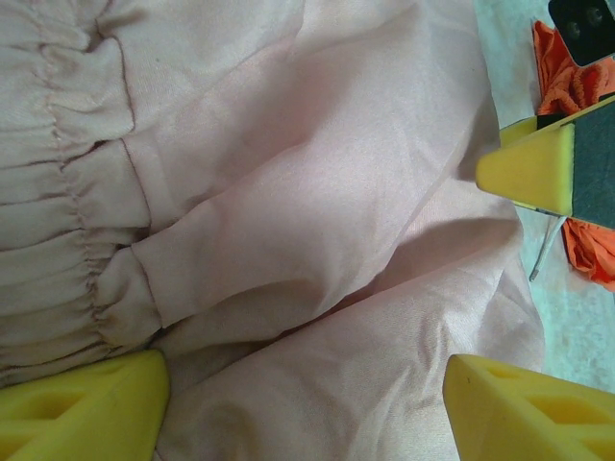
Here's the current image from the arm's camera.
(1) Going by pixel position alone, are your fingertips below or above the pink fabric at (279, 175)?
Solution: below
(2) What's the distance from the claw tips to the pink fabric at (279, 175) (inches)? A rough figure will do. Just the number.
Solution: 2
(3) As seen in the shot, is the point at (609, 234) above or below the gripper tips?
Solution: above
